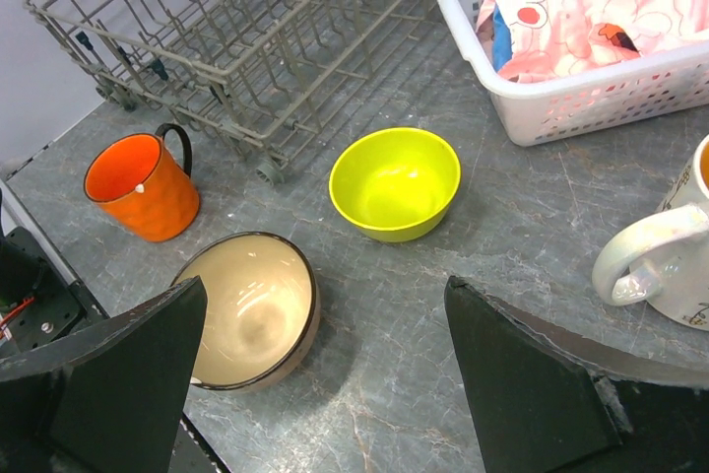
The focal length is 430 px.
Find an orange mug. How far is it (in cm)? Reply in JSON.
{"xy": [141, 206], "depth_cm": 41.4}
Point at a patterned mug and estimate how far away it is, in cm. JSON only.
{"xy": [679, 250], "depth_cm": 24.7}
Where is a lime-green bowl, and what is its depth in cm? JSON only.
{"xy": [396, 172], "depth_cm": 41.7}
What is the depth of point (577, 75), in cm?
30.2
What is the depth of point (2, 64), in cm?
62.1
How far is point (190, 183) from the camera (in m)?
0.474
